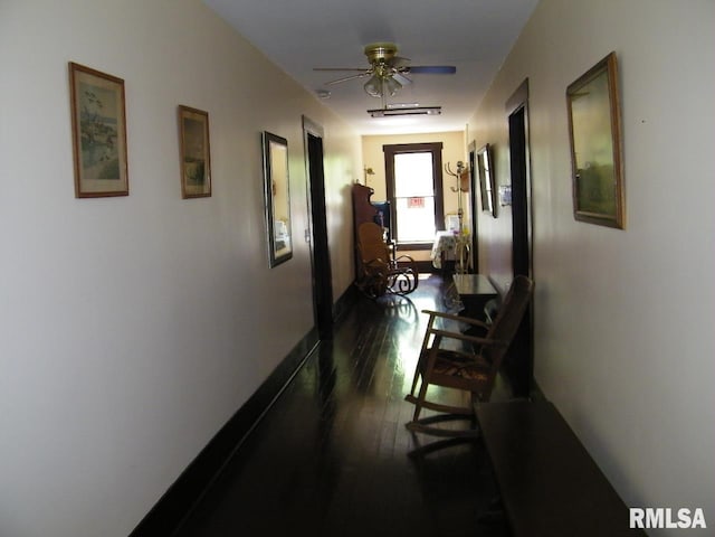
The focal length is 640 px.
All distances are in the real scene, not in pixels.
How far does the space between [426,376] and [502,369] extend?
5.38 feet

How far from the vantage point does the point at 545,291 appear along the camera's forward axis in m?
3.77

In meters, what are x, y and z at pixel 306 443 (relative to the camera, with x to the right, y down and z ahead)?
(-0.30, 1.04, 3.79)

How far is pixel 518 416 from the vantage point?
2914 mm

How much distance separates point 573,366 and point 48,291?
236cm

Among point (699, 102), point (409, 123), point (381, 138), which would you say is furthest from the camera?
point (381, 138)

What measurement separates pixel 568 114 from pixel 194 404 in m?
2.28

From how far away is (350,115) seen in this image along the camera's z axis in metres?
8.56

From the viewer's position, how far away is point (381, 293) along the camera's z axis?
357 inches

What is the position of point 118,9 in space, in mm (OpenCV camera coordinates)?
(-941, -1020, 2518)

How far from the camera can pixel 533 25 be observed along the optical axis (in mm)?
3861

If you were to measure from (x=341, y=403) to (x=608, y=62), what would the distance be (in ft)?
9.80

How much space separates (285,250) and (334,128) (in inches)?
137

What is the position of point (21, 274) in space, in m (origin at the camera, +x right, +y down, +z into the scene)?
(-0.98, 0.02, 1.86)

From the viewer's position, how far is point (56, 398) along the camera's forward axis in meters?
2.01

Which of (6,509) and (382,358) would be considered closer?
(6,509)

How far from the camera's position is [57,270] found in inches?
80.0

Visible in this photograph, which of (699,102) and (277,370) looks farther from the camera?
(277,370)

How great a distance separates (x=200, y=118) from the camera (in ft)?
11.0

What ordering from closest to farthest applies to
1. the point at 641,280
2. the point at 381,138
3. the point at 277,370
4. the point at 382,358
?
1. the point at 641,280
2. the point at 277,370
3. the point at 382,358
4. the point at 381,138

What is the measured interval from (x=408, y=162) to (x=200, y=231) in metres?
8.94

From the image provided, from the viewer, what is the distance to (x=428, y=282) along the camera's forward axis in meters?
10.5

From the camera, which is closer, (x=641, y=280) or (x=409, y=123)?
(x=641, y=280)
